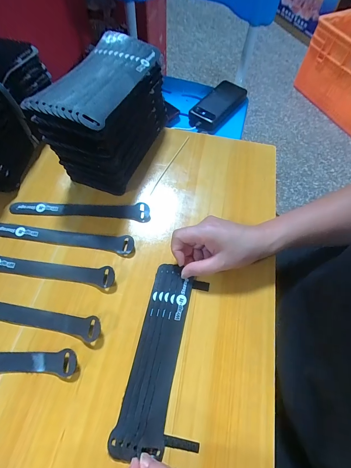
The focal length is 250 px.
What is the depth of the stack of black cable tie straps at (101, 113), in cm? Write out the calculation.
Edge pixels: (48, 144), (159, 51)
Real size ≈ 21.9 cm
Size in pixels = sqrt((159 - 48)^2 + (144 - 51)^2) = 145 px
Depth = focal length * real size / size in pixels = 250 * 21.9 / 145 = 37.8 cm
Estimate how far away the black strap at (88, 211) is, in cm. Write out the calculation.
Edge pixels: (10, 212), (149, 212)
Real size ≈ 20.7 cm
Size in pixels = 149 - 10 = 139 px
Depth = focal length * real size / size in pixels = 250 * 20.7 / 139 = 37.2 cm
